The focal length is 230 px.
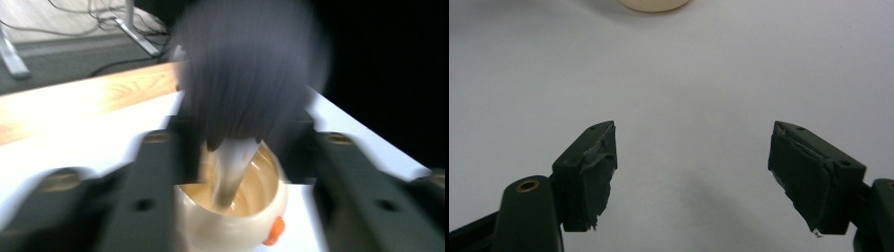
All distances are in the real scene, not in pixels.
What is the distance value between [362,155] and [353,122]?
0.439 m

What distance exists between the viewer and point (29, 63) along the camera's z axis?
1.241m

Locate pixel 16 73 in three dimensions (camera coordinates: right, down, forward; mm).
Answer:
(-1044, -269, 1145)

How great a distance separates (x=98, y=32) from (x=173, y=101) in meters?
1.696

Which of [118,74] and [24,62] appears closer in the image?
[118,74]

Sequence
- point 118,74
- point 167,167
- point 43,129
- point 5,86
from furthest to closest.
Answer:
point 5,86
point 118,74
point 43,129
point 167,167

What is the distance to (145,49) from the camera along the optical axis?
1668mm

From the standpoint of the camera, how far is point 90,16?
5.849ft

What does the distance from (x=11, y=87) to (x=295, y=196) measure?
4.602 ft

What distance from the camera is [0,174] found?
198 millimetres

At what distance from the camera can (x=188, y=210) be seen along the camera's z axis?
126 millimetres

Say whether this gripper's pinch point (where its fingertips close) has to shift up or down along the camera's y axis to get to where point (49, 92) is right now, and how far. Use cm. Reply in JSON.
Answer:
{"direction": "up", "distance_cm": 4.0}

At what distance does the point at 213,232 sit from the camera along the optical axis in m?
0.124

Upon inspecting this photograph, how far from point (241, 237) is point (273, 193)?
4.1cm

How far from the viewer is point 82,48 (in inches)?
57.78

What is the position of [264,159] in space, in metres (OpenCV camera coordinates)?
(0.033, 0.026, 0.178)

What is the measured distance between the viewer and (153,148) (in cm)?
7.4

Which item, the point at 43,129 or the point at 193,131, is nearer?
the point at 193,131

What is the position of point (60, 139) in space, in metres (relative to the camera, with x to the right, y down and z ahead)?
(-0.171, 0.014, 0.239)

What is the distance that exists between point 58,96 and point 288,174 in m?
0.327

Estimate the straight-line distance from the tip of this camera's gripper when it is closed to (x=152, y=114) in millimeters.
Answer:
220

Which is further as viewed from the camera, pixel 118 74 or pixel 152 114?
pixel 118 74

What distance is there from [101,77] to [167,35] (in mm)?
1731

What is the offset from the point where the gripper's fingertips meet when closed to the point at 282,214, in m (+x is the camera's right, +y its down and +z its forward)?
(0.033, 0.061, 0.037)

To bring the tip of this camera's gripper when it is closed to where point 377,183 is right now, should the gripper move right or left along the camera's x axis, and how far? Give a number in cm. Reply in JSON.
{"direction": "right", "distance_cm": 3.5}

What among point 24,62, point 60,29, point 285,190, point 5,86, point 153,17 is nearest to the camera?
point 285,190

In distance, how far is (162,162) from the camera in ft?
0.221
